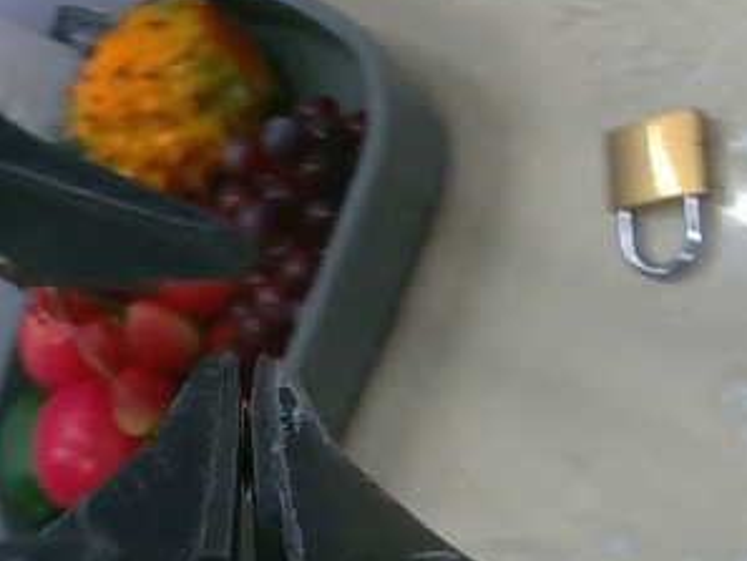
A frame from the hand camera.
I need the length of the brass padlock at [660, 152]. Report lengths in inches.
Roughly 2.3 inches at its longest.
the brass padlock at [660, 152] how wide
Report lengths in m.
That'd be about 0.033 metres.
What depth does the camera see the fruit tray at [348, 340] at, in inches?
16.8 inches, roughly.
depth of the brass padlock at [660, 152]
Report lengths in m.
I'd estimate 0.349 metres.
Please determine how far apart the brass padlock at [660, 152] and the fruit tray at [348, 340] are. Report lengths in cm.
14.9 centimetres or so.
